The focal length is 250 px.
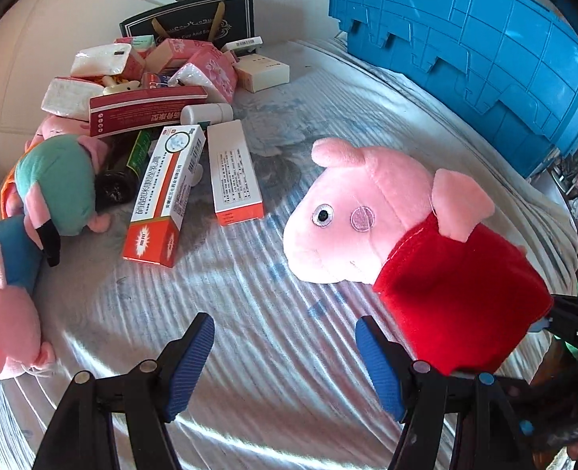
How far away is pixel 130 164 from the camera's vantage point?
205 mm

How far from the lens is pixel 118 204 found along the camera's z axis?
22.1 cm

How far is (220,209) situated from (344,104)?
0.27 metres

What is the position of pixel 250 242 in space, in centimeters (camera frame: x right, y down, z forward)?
(-3.2, 0.6, 20.5)

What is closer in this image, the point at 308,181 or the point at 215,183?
the point at 215,183

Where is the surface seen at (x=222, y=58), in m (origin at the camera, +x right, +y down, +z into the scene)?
(-0.098, -0.274, 0.294)

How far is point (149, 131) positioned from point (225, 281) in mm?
216

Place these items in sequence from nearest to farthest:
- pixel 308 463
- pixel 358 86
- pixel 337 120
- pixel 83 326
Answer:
pixel 308 463 < pixel 83 326 < pixel 337 120 < pixel 358 86

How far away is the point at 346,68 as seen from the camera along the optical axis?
38.7 cm

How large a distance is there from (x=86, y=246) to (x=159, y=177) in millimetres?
121

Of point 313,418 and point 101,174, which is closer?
point 313,418

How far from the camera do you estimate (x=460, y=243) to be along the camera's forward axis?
0.358 feet

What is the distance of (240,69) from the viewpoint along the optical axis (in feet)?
1.08

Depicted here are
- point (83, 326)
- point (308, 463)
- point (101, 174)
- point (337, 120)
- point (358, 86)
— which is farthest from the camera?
point (358, 86)

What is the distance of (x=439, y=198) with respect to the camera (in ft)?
0.38

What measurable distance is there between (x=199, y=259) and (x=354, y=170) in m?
0.14

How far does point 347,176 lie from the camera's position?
0.14 m

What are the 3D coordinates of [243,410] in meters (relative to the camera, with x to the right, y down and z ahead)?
(-0.031, 0.120, 0.135)

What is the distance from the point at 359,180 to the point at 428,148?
0.23 meters

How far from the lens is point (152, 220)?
17.8 centimetres

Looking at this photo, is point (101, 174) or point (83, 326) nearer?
point (83, 326)

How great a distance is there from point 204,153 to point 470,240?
10.58 inches

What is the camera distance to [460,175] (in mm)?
117
